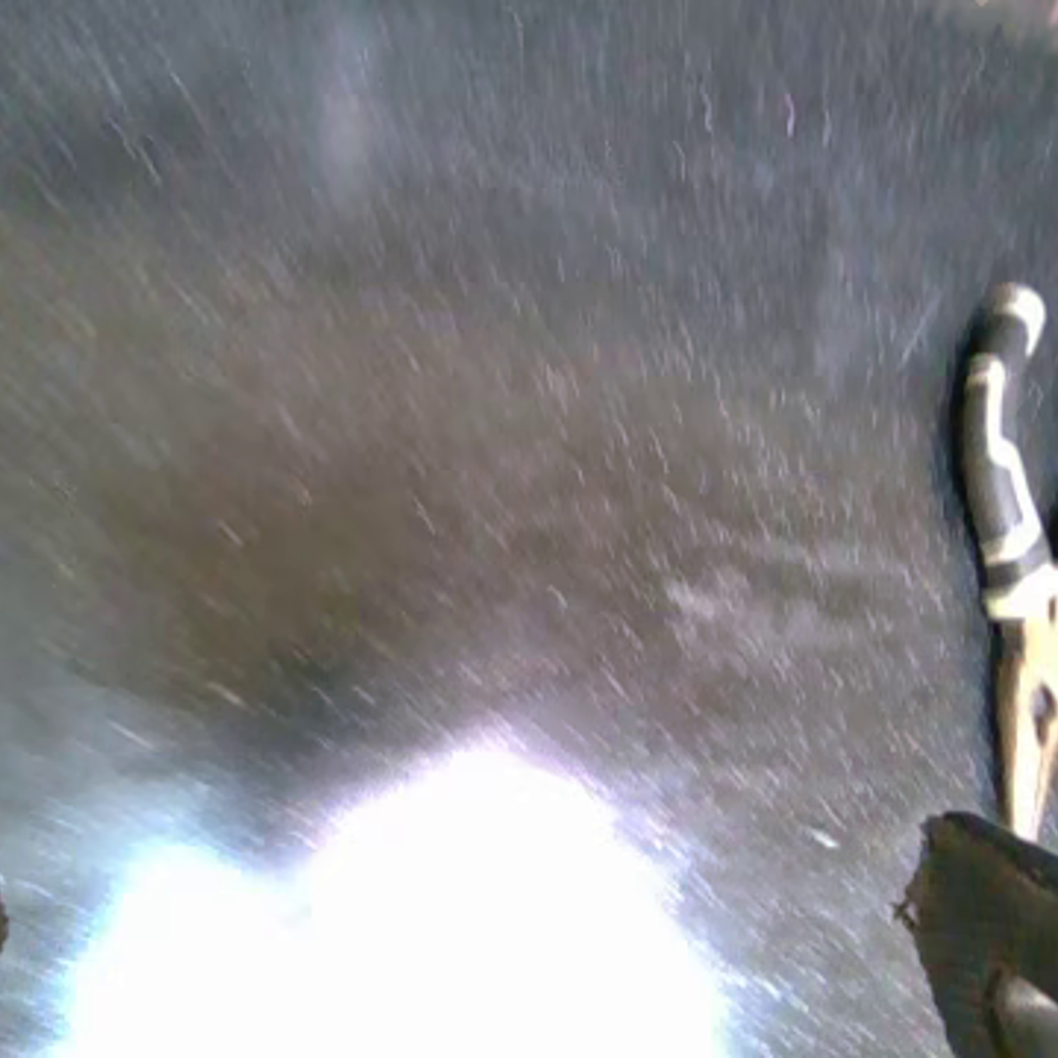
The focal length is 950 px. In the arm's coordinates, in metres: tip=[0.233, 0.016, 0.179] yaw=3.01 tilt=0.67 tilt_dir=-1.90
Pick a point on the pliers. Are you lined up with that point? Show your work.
Pliers: pixel (1035, 589)
Where the gripper would land if lowered vertically: (341, 773)
Offset right in the image ≈ 0.233 m
Offset up in the image ≈ 0.067 m
Image right, in the arm's axes = (cos(yaw), sin(yaw)) = (cos(3.01), sin(3.01)) = (-0.991, 0.131)
Image up, in the arm's axes = (-sin(yaw), cos(yaw)) = (-0.131, -0.991)
Move = offset right · image right + offset up · image up = 0.233 · (-0.991, 0.131) + 0.067 · (-0.131, -0.991) = (-0.240, -0.036) m
Goal = tip + move = (0.233, 0.016) + (-0.240, -0.036) = (-0.007, -0.020) m
Distance to move = √((-0.240)² + (-0.036)²) = 0.243 m
Lined up (within 0.02 m)? 0.243 ≥ 0.02, so no
